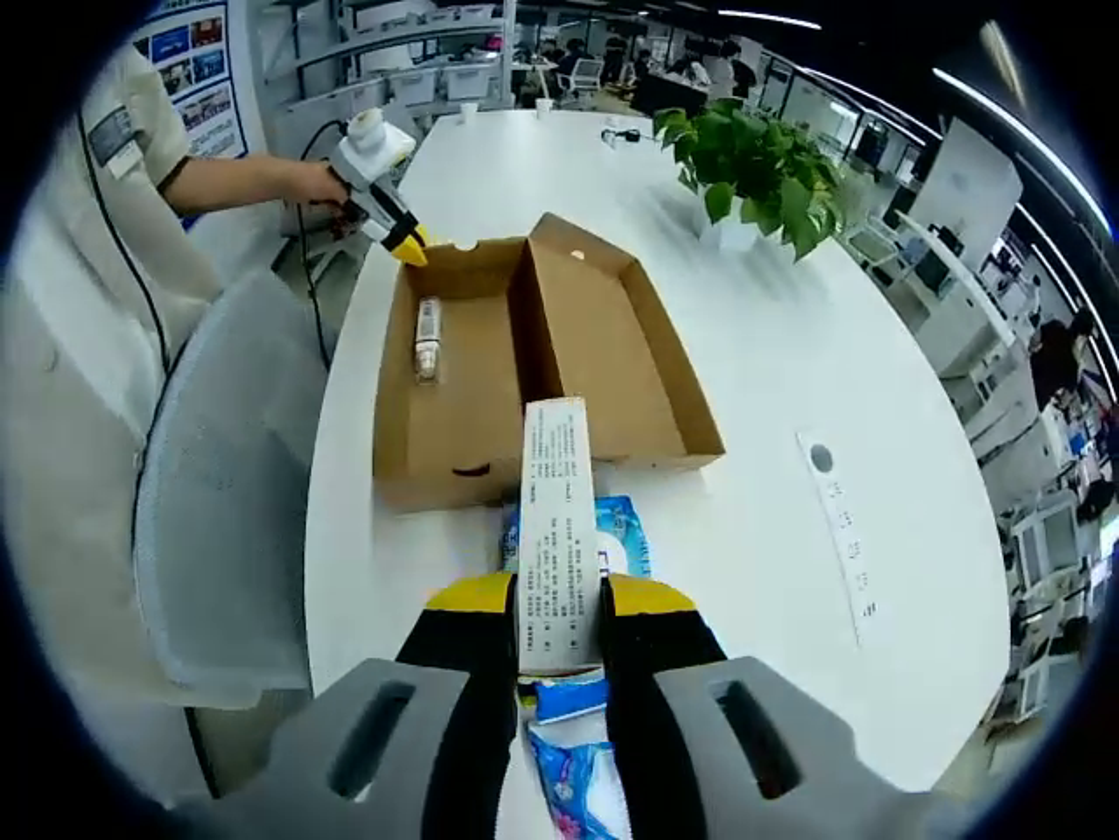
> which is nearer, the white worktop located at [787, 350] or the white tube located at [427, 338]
white tube
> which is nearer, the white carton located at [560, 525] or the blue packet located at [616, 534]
white carton
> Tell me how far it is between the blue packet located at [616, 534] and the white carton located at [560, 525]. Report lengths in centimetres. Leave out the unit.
18.5
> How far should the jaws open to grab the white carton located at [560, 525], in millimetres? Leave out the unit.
26
